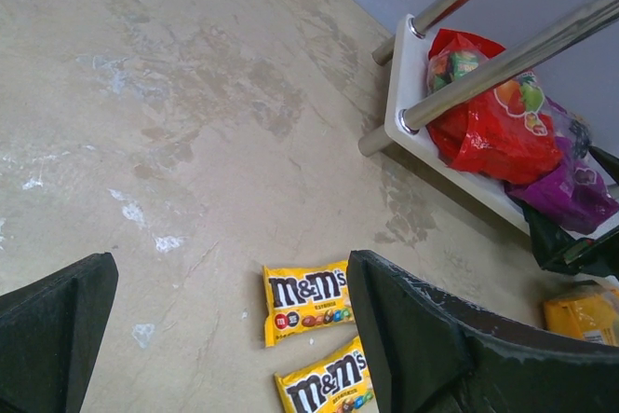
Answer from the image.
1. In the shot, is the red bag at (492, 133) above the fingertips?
Yes.
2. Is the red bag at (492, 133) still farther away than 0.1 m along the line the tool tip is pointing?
Yes.
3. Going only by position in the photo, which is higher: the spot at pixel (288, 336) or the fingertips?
The fingertips.
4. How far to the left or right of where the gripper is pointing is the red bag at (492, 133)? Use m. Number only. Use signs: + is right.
0.245
